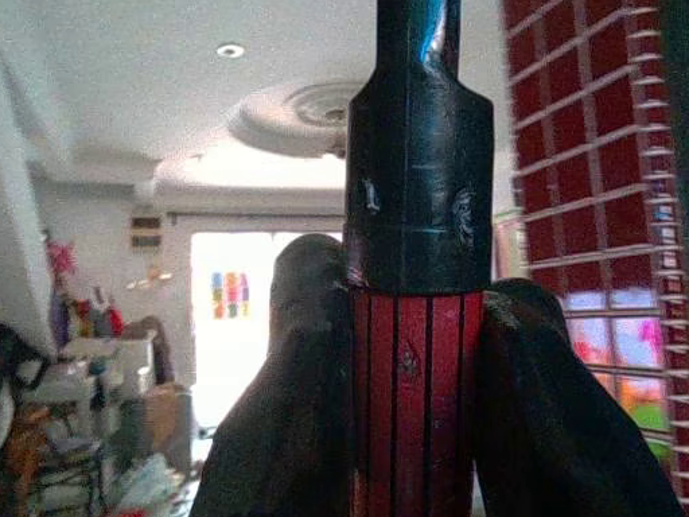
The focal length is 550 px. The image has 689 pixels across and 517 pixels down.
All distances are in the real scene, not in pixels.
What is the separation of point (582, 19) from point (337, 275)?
0.50 m

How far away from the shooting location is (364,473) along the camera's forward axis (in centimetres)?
8.4

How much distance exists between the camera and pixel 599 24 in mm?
470

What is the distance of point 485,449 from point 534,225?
0.49 metres

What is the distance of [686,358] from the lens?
1.374 ft

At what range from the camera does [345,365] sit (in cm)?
7.3

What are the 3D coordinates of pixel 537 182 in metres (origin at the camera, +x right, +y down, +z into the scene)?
(0.189, -0.074, 0.528)

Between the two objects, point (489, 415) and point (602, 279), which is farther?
point (602, 279)

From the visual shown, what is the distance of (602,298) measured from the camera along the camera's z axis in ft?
1.53

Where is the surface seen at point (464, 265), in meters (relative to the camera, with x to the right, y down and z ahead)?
(0.017, 0.001, 0.078)

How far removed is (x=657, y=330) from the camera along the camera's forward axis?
0.43 meters

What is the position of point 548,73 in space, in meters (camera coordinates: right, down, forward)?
(0.195, -0.177, 0.517)

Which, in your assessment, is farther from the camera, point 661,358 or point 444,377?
point 661,358

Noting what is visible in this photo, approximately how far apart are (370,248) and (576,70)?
19.25 inches

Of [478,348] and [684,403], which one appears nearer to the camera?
[478,348]

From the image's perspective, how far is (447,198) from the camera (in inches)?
3.01

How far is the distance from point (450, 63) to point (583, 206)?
0.46 metres

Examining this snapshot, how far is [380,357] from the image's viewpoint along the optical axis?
80mm

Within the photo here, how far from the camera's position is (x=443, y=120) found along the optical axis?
0.246ft
